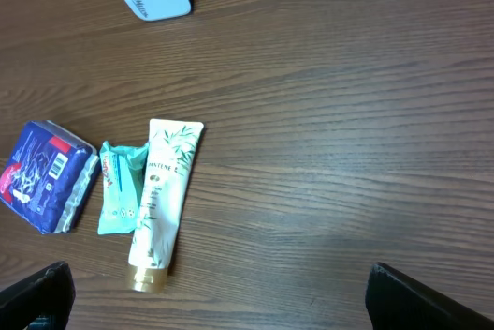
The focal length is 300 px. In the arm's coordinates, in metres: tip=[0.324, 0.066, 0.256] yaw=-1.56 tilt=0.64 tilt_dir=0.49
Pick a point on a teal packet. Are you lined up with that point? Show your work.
Teal packet: pixel (122, 158)
Spot straight below the gripper: (295, 226)
Gap right in the image ≈ -0.215 m
Gap up in the image ≈ 0.082 m
Image right, in the arm's axes = (cos(yaw), sin(yaw)) = (cos(-1.56), sin(-1.56)) = (0.011, -1.000)
Image up, in the arm's axes = (-sin(yaw), cos(yaw)) = (1.000, 0.011)
Move = gap right × image right + gap up × image up = -0.215 × (0.011, -1.000) + 0.082 × (1.000, 0.011) = (0.080, 0.216) m
New position = tip + move = (0.324, 0.066) + (0.080, 0.216) = (0.404, 0.282) m
Distance to move = √(0.080² + 0.216²) = 0.230 m
Lined up (within 0.02 m)? 0.230 ≥ 0.02, so no
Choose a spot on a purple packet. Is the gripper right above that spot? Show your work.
Purple packet: pixel (49, 174)
Spot straight below the gripper: (295, 226)
Gap right in the image ≈ -0.315 m
Gap up in the image ≈ 0.062 m
Image right, in the arm's axes = (cos(yaw), sin(yaw)) = (cos(-1.56), sin(-1.56)) = (0.011, -1.000)
Image up, in the arm's axes = (-sin(yaw), cos(yaw)) = (1.000, 0.011)
Move = gap right × image right + gap up × image up = -0.315 × (0.011, -1.000) + 0.062 × (1.000, 0.011) = (0.059, 0.316) m
New position = tip + move = (0.324, 0.066) + (0.059, 0.316) = (0.383, 0.382) m
Distance to move = √(0.059² + 0.316²) = 0.321 m
Lined up (within 0.02 m)? 0.321 ≥ 0.02, so no
